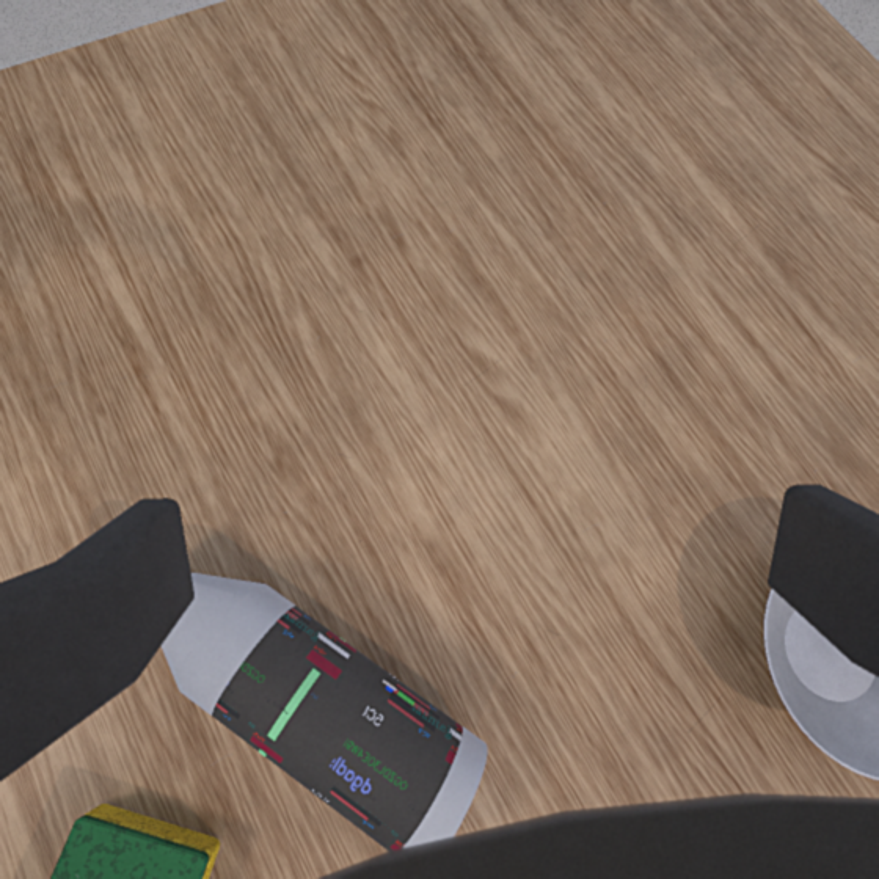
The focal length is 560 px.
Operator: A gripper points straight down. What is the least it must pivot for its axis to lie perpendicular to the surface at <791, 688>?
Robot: 44 degrees.
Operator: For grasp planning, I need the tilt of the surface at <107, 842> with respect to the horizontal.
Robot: 0 degrees.
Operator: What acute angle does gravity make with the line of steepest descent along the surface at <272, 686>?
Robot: 90 degrees.
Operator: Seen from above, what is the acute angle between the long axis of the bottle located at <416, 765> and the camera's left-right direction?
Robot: 34 degrees.
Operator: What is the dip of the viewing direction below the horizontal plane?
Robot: 71 degrees.
